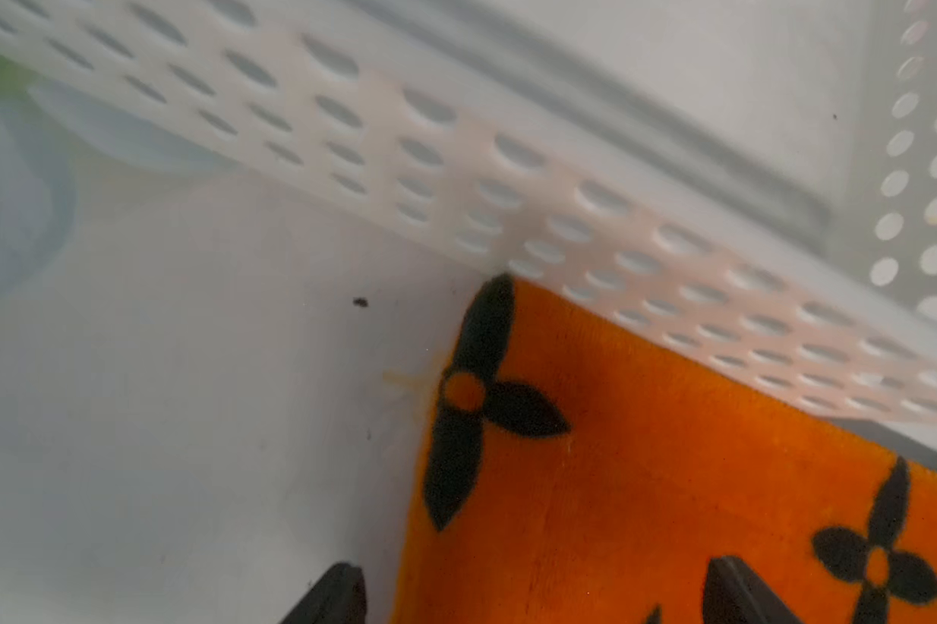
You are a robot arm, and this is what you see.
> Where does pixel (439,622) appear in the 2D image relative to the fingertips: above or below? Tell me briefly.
In the 2D image, pixel (439,622) is below the fingertips.
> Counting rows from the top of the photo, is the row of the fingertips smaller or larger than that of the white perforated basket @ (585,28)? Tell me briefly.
The row number is larger for the fingertips.
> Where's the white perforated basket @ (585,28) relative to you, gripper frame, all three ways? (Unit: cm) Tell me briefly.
1.4 cm right, 7.7 cm up and 11.7 cm forward.
